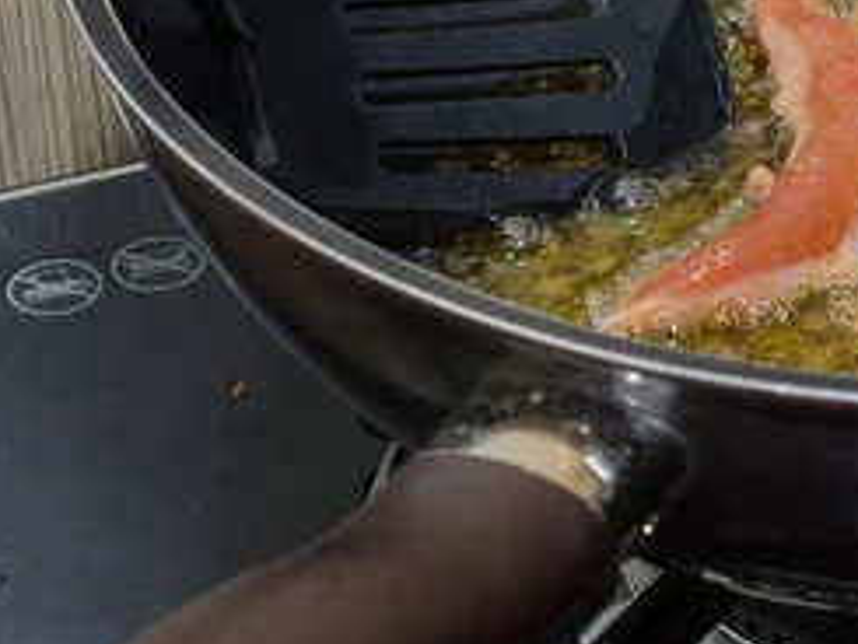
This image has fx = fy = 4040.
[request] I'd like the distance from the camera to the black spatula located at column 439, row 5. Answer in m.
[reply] 0.687 m
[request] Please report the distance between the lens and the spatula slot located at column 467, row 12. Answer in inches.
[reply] 27.2 in
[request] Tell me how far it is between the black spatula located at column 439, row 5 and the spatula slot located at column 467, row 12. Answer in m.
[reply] 0.006 m
